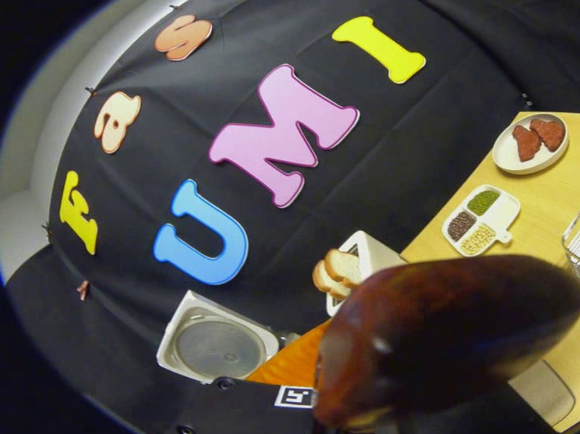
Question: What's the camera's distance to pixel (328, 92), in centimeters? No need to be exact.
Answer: 57 cm

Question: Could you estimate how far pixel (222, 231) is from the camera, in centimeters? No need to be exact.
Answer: 73 cm

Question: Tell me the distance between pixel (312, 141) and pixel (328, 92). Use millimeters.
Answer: 163 mm

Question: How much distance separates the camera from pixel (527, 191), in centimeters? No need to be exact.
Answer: 28 cm

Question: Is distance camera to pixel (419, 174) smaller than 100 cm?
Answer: yes

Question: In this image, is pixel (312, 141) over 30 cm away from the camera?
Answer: yes

